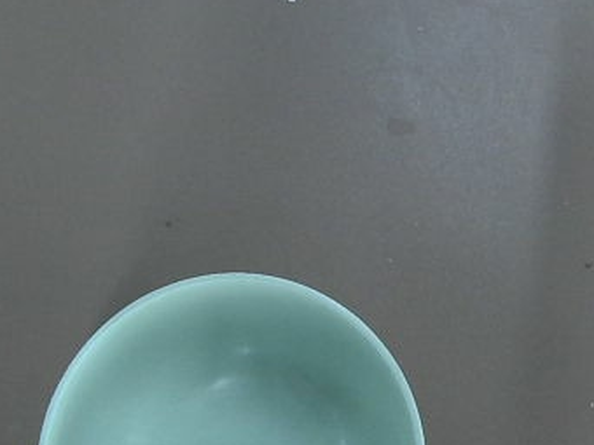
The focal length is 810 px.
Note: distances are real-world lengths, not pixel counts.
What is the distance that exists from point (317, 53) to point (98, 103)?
10.3 cm

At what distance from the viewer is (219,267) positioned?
353 millimetres

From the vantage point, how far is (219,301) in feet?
0.995

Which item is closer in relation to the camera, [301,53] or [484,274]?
[484,274]

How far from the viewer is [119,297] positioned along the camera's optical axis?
1.150ft

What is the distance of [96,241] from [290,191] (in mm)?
88

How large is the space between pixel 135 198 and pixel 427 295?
0.136m

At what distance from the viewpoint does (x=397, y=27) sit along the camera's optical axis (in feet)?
1.252

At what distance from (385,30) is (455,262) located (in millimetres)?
115

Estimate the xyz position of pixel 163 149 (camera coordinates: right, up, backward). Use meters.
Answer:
(-0.060, 0.033, -0.369)

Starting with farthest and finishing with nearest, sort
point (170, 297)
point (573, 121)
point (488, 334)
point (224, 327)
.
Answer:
point (573, 121)
point (488, 334)
point (224, 327)
point (170, 297)

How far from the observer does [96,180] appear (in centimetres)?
36.6

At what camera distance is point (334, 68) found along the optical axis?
377 millimetres

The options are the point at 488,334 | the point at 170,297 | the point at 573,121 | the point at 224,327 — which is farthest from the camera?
the point at 573,121

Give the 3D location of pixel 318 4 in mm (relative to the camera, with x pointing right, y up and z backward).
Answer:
(10, 102, -386)

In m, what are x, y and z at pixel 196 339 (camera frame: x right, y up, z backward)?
(-0.039, -0.046, -0.317)

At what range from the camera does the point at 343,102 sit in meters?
0.372

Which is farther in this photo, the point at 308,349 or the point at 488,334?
the point at 488,334

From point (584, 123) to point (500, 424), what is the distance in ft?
0.464

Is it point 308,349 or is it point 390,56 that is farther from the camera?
point 390,56

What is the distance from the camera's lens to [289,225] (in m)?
0.357

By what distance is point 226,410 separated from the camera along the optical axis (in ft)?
1.083

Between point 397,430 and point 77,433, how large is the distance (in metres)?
0.117
